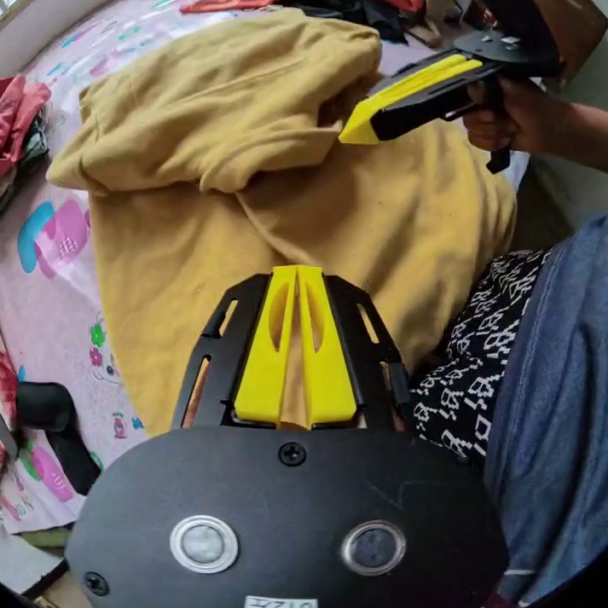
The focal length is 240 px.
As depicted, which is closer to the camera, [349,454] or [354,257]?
[349,454]

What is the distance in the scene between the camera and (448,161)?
0.256 m

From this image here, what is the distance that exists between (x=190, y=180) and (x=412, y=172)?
0.263 m

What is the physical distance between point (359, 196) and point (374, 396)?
228 millimetres

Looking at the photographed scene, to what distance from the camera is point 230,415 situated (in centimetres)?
6.6

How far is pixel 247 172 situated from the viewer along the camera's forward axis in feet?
0.634

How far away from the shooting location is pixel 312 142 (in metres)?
0.189

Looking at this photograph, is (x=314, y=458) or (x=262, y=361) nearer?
(x=314, y=458)

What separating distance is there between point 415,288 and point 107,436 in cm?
42.9

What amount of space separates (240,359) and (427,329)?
0.765ft

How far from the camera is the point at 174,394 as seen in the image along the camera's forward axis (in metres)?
0.214

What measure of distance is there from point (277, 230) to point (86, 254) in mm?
282

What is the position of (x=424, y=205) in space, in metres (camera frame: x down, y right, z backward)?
(-0.111, 0.145, -0.248)

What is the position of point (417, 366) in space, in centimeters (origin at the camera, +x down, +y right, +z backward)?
(7.2, 12.7, -25.1)

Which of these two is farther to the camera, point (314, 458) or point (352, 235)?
point (352, 235)

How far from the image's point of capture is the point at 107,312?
224mm

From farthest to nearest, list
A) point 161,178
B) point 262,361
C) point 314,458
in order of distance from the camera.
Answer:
point 161,178 → point 262,361 → point 314,458

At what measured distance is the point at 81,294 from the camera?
0.242 m

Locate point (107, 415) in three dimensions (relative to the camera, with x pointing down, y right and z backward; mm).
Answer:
(160, -254, -235)

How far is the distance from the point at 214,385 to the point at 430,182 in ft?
1.030

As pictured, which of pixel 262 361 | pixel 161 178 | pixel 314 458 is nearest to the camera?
pixel 314 458

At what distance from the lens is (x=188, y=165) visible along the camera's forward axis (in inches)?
7.94

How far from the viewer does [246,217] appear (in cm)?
22.6
